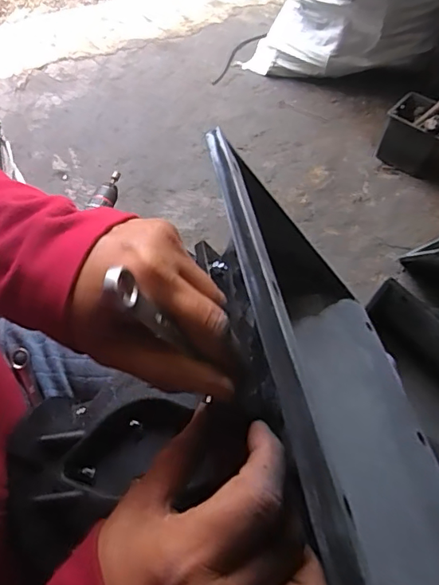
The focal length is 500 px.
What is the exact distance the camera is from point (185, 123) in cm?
126.4

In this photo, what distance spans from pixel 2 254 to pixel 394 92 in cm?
161.1

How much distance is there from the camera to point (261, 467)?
0.232 m

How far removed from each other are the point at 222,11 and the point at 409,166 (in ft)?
2.800

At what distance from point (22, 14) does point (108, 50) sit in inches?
22.93

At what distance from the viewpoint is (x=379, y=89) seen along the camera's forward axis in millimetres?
1592

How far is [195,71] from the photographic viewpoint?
137.8 centimetres

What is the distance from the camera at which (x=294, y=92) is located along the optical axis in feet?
4.411

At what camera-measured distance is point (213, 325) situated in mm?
241

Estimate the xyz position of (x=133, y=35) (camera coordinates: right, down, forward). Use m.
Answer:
(-0.282, -0.857, 1.474)

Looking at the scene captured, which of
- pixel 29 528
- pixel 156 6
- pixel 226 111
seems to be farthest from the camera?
pixel 156 6

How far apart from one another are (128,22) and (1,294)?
5.206ft

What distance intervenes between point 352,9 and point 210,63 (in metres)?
0.421

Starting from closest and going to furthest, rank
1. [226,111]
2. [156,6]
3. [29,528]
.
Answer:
[29,528]
[226,111]
[156,6]

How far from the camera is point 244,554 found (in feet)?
0.736

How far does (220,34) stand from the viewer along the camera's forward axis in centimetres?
151.1

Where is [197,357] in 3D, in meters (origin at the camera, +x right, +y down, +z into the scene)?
(-0.013, 0.026, 0.247)

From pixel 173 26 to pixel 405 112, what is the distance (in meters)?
0.802

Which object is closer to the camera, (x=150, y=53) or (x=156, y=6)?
(x=150, y=53)

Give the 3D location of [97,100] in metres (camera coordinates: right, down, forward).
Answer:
(-0.341, -0.544, 1.268)

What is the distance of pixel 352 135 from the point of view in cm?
130.0
